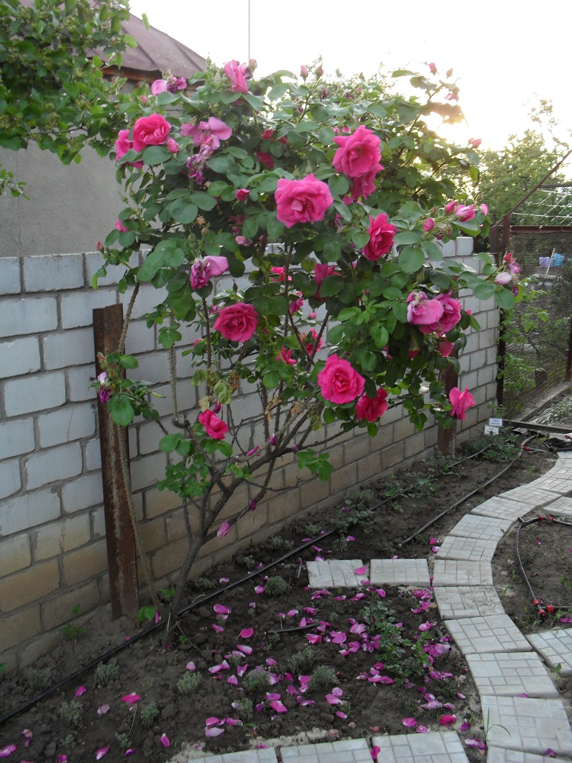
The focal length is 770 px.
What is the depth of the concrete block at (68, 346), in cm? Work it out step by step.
Edges: (43, 349), (93, 349)
True span ≈ 19.6 cm
Span in the image = 93 - 43 = 50 px
Depth = focal length · true span / span in the image = 770 · 19.6 / 50 = 301.8 cm
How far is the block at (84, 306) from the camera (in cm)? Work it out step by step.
Edges: (60, 309), (116, 302)
True span ≈ 21.9 cm
Span in the image = √((116 - 60)² + (309 - 302)²) = 56 px
Depth = focal length · true span / span in the image = 770 · 21.9 / 56 = 301.1 cm
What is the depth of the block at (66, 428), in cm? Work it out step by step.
Edges: (39, 432), (95, 417)
True span ≈ 22.2 cm
Span in the image = √((95 - 39)² + (432 - 417)²) = 58 px
Depth = focal length · true span / span in the image = 770 · 22.2 / 58 = 294.7 cm
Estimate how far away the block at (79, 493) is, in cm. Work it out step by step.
Edges: (62, 500), (102, 487)
True span ≈ 16.9 cm
Span in the image = √((102 - 62)² + (500 - 487)²) = 42 px
Depth = focal length · true span / span in the image = 770 · 16.9 / 42 = 309.8 cm
